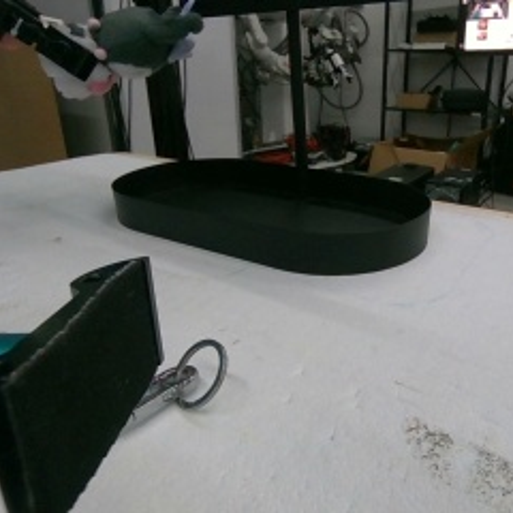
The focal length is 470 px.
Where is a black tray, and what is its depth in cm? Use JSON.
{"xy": [315, 221], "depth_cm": 41.1}
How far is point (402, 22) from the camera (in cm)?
309.7
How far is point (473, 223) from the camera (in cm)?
40.6
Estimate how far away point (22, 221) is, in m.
0.413
